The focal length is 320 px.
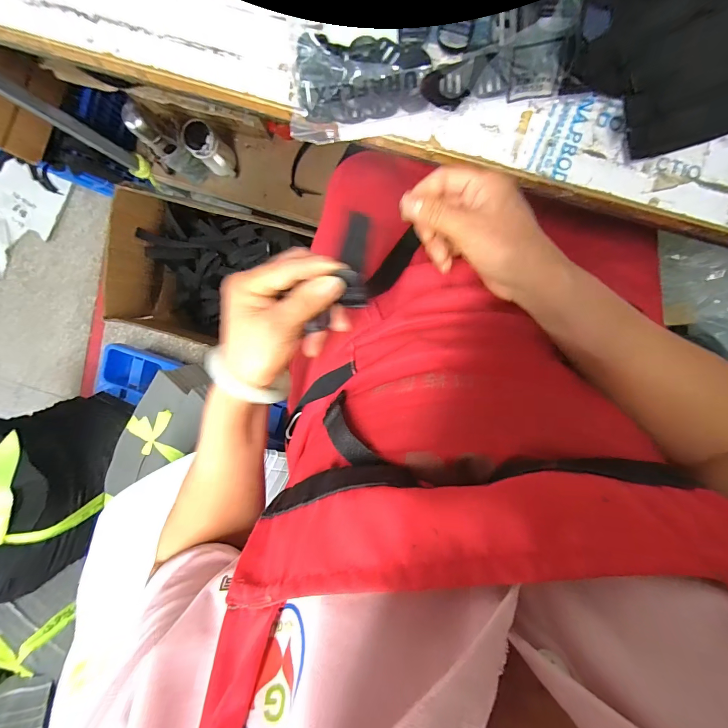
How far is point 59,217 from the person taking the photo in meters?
1.096

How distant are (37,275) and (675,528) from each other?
1.710 meters

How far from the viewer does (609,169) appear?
319 mm

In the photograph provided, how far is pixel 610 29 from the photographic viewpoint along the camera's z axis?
27.7 centimetres

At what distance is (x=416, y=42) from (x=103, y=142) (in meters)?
0.884

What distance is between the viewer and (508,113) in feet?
1.053

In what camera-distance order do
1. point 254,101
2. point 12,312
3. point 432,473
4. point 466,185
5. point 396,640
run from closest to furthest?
point 396,640
point 432,473
point 466,185
point 254,101
point 12,312

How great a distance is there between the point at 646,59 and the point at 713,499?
36.8 cm

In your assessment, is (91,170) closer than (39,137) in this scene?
No

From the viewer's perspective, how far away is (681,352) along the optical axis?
238 mm

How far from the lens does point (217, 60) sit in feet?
1.114

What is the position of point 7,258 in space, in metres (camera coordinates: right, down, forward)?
(-1.282, -0.378, 1.161)

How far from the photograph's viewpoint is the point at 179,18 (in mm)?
335

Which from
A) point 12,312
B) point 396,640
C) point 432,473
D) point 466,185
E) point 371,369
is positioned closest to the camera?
point 396,640

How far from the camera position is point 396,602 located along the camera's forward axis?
0.147 meters

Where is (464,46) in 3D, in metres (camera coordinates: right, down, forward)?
(0.098, -0.310, 0.315)

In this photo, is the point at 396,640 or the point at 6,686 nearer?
the point at 396,640

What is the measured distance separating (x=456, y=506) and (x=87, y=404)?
1.245 m

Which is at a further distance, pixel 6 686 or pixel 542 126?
pixel 6 686

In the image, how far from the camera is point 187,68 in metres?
0.345

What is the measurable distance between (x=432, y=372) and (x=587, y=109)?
12.03 inches

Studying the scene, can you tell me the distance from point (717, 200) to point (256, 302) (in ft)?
1.459

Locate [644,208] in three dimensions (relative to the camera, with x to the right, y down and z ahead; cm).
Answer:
(28.2, -15.7, 32.5)
